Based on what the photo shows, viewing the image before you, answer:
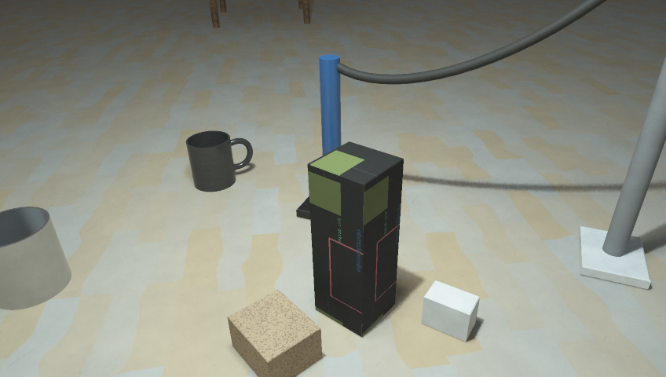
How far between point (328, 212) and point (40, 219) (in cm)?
38.3

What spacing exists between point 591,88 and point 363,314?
1.02m

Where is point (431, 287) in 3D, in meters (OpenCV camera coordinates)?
(0.107, 0.108, 0.510)

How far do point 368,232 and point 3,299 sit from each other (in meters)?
0.43

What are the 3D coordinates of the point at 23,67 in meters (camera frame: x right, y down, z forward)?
(-0.975, -0.383, 1.484)

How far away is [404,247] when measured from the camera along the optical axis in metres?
0.64

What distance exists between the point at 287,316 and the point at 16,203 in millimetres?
559

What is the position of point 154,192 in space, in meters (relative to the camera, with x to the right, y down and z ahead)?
(-0.296, 0.007, 0.780)

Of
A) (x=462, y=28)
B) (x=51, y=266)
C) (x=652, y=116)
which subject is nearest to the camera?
(x=652, y=116)

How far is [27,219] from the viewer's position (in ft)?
1.93

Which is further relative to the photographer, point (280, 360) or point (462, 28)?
point (462, 28)

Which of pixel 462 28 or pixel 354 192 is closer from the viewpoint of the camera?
pixel 354 192

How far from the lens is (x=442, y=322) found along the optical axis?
1.641 ft

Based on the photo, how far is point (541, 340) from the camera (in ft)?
1.62

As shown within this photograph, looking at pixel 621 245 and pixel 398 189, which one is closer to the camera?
pixel 398 189

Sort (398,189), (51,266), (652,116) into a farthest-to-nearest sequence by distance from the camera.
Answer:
1. (51,266)
2. (652,116)
3. (398,189)

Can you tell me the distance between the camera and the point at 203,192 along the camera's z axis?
30.59 inches

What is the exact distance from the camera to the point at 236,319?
1.544 ft

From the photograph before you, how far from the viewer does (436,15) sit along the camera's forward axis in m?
2.10

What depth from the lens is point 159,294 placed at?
56.7 centimetres

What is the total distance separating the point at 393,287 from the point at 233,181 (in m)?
0.38

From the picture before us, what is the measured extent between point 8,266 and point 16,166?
1.441 ft

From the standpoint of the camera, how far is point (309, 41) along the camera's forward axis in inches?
67.37
